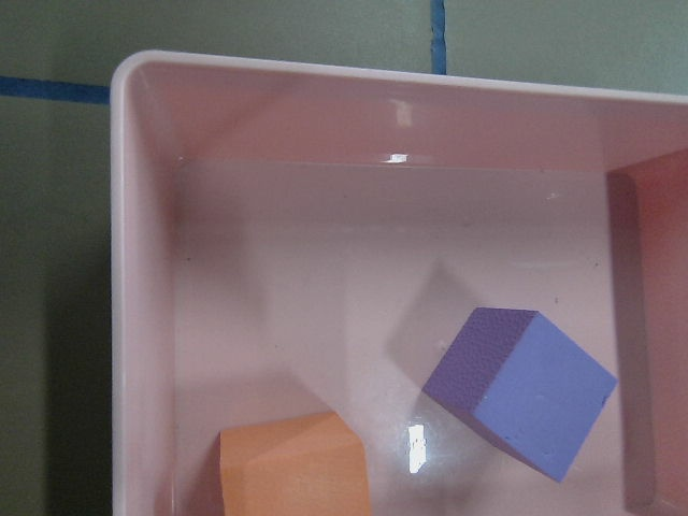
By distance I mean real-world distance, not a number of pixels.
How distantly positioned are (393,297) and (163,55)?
0.179m

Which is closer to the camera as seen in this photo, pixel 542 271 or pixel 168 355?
pixel 168 355

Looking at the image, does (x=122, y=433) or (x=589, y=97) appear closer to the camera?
(x=122, y=433)

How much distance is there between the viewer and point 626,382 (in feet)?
1.086

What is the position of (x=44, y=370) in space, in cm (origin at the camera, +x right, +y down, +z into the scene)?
(-15.0, 5.5, 24.9)

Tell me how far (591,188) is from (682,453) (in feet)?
0.585

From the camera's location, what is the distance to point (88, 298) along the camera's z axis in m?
0.256

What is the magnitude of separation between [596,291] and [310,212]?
0.197 m

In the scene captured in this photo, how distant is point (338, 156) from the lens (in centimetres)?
28.3

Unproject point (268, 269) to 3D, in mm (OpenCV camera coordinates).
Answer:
(-43, 5, 280)

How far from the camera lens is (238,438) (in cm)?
25.2

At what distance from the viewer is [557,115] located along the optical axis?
9.32 inches

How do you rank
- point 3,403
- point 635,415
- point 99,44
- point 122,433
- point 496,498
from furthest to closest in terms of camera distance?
point 635,415, point 496,498, point 99,44, point 3,403, point 122,433

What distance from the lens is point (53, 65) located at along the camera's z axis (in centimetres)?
26.2

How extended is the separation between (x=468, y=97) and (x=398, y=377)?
0.161 m

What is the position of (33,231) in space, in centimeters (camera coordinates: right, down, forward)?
(-15.7, -1.5, 25.2)

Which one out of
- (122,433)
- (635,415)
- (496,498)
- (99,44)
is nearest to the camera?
(122,433)

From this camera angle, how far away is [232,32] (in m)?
0.287

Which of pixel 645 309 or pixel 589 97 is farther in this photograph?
pixel 645 309

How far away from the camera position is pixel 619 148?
11.46 inches

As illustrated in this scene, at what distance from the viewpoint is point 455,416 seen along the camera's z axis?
30.0cm

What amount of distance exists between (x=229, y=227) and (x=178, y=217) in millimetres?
27

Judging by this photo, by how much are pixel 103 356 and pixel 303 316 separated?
10.5 centimetres
